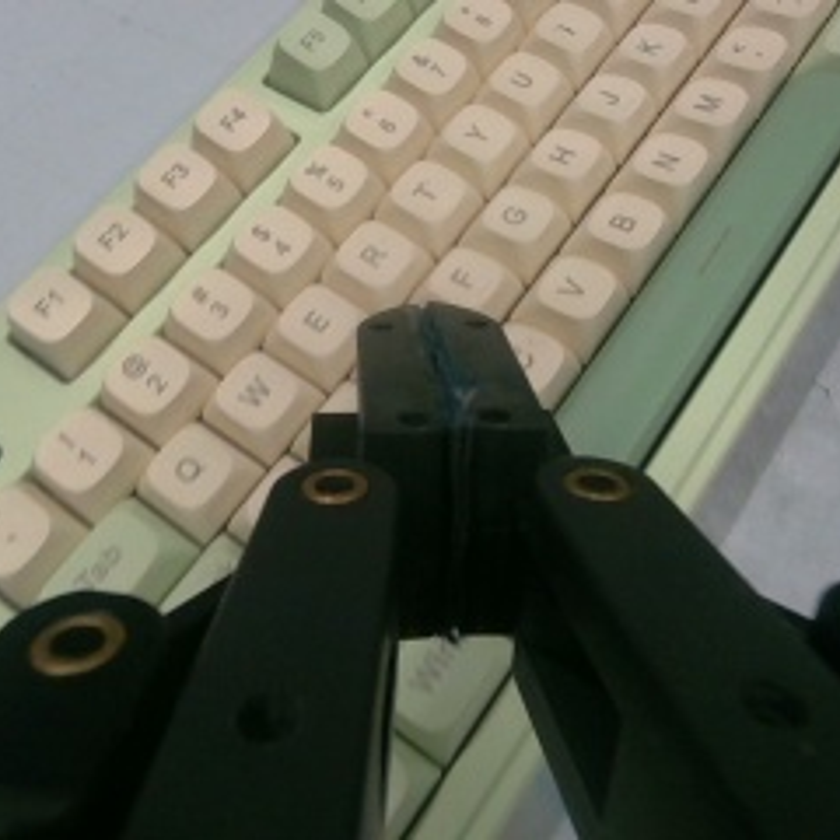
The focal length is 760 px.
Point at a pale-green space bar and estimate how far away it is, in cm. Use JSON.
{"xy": [642, 376], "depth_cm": 13.9}
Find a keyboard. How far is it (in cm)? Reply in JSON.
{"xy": [589, 166], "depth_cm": 15.9}
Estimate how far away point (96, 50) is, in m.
0.245
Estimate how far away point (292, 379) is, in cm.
14.5
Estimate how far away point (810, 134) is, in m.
0.158
